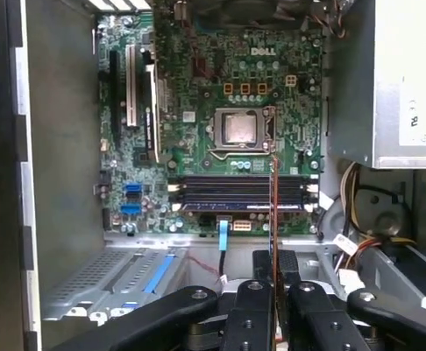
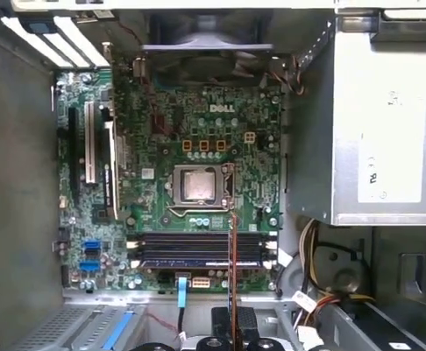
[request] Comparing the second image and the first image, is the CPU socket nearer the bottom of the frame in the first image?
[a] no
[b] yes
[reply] a
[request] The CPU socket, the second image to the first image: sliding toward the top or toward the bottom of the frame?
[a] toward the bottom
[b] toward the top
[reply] b
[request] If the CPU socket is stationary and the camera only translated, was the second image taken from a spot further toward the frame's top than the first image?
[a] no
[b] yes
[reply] b
